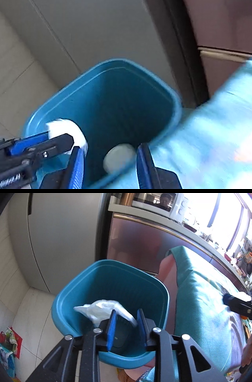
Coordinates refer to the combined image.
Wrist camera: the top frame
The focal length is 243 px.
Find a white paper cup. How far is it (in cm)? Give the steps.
Location: (118, 158)
Opposite edges: (105, 171), (132, 146)
Span in pixels = √((132 − 105)² + (171 − 146)²) = 37 px
Physical span ≈ 6.1 cm
Depth = focal length × physical span ÷ span in pixels = 243 × 6.1 ÷ 37 = 40.1 cm
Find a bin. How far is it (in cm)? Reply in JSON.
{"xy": [118, 93], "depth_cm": 39.6}
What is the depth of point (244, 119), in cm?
15.1
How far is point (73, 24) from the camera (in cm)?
82.6
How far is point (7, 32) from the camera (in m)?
1.258
